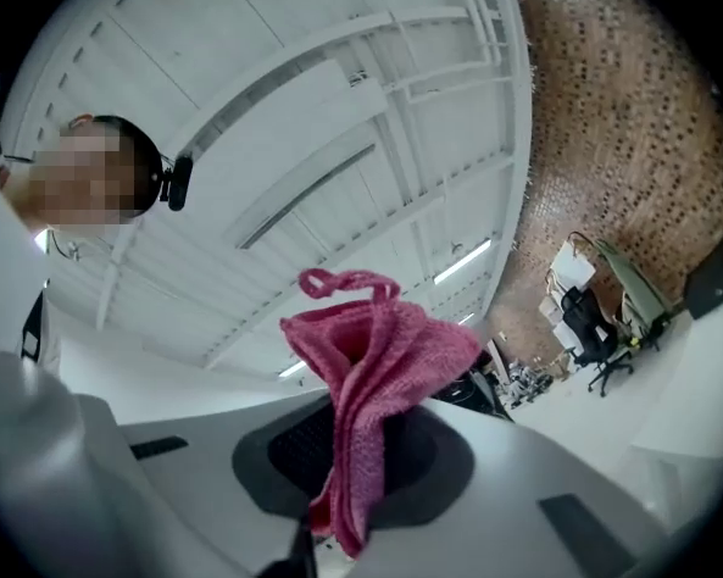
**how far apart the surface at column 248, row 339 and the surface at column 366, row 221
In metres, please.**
2.446 metres.

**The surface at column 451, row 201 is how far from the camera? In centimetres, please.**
229.4 centimetres.

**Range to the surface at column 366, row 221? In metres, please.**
2.082 metres.

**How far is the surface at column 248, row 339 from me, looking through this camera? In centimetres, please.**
250.1 centimetres.

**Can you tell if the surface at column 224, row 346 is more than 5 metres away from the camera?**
No.

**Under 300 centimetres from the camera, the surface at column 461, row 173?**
Yes.

